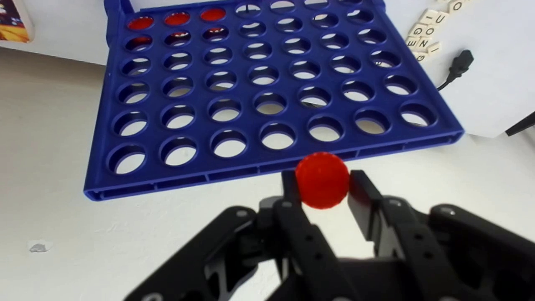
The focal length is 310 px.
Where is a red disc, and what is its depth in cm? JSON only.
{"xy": [322, 174], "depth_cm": 16.2}
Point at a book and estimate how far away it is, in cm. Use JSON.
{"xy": [15, 23], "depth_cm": 30.9}
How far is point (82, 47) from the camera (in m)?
0.371
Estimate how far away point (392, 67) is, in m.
0.251
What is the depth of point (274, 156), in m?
0.205
